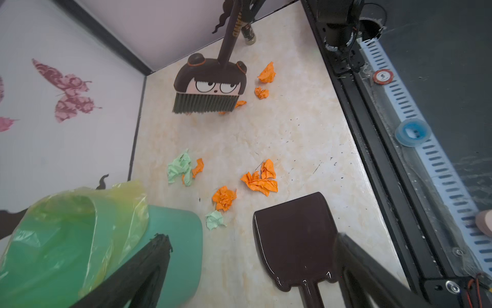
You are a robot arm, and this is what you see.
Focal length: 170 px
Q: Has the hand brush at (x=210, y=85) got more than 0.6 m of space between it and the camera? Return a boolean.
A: false
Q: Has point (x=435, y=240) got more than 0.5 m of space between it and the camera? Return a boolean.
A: false
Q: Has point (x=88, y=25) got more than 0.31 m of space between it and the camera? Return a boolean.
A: true
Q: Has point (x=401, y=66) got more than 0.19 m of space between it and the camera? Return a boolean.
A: true
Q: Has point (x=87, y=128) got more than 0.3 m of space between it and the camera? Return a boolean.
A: true
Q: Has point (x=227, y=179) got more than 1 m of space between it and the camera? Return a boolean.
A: false
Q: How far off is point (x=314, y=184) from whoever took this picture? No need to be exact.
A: 0.38 m
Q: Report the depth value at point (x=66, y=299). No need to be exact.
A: 0.31 m
